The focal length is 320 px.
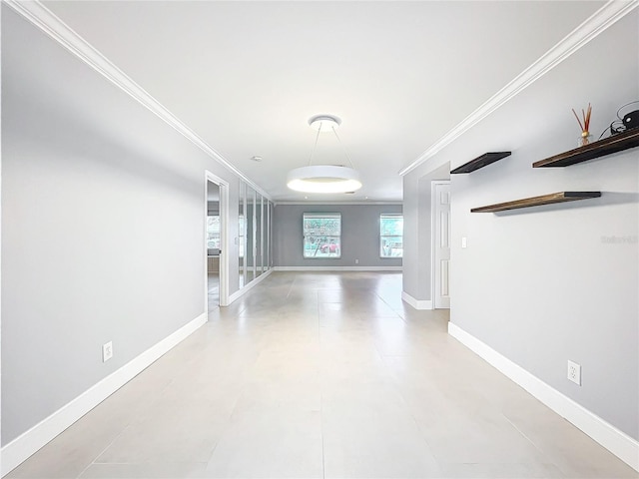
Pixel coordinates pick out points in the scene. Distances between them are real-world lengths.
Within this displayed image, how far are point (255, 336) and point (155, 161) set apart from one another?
2.16 m

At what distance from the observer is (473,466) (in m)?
1.61

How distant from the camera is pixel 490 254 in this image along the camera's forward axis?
9.57 feet

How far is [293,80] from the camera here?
2.44 metres

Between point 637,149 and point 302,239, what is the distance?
31.7 feet

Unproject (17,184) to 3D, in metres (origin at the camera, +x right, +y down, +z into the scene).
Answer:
(-1.56, -0.29, 1.64)

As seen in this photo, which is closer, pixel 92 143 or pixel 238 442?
pixel 238 442

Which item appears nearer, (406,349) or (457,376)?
(457,376)

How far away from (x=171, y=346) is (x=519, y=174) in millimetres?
3635

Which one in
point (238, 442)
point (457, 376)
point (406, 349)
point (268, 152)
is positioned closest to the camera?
point (238, 442)

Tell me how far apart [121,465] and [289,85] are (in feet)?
8.73

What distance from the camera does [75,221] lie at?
2025 millimetres

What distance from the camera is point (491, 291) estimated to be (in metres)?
2.90

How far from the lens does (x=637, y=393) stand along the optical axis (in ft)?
5.25

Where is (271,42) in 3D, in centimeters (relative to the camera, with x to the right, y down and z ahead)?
(-30, -124, 198)

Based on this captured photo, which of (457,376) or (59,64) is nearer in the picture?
(59,64)

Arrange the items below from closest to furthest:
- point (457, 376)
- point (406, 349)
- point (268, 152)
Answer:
point (457, 376), point (406, 349), point (268, 152)

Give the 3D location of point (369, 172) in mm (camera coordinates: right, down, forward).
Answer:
(956, -1278, 6000)

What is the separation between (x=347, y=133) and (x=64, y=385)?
11.0 feet

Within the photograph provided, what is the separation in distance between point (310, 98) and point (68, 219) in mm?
2003

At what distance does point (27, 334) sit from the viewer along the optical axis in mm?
1688

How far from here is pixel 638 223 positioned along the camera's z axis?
1595 mm

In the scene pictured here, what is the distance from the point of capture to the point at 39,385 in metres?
1.75
